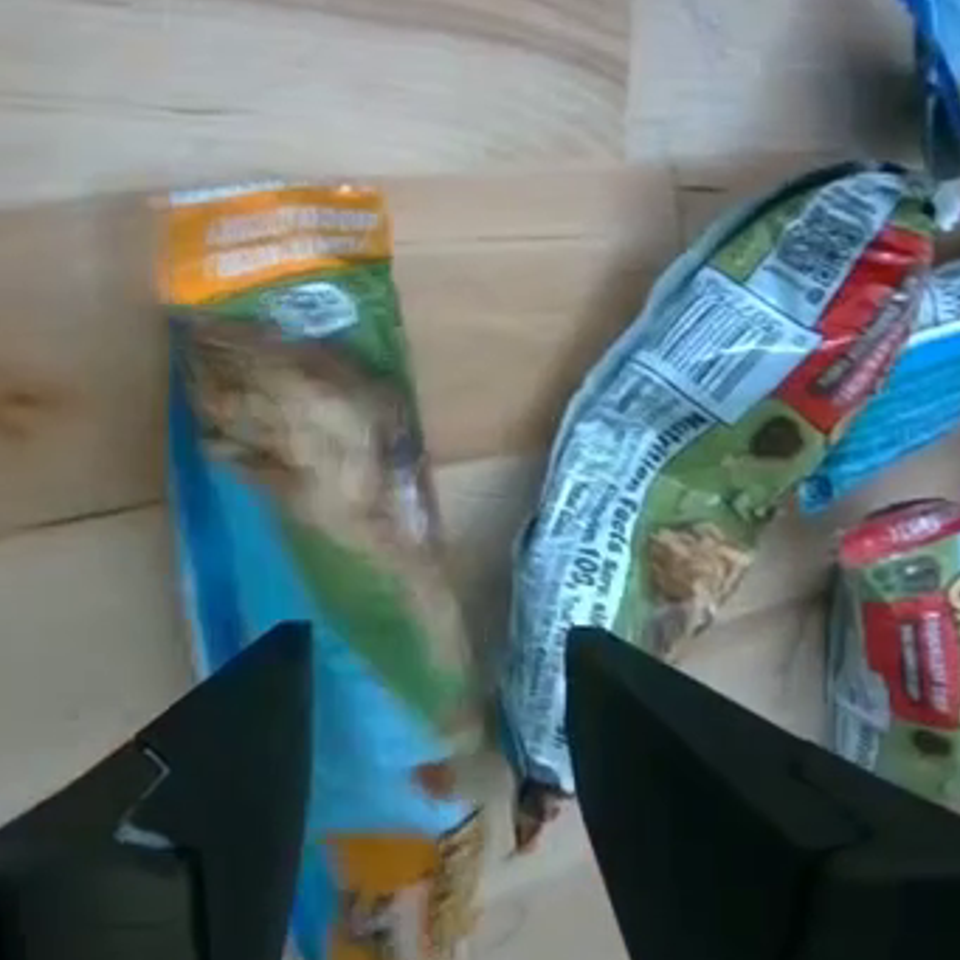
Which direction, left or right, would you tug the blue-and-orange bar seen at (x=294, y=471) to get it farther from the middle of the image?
left
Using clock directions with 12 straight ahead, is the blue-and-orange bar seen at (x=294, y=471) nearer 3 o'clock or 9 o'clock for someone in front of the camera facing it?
3 o'clock
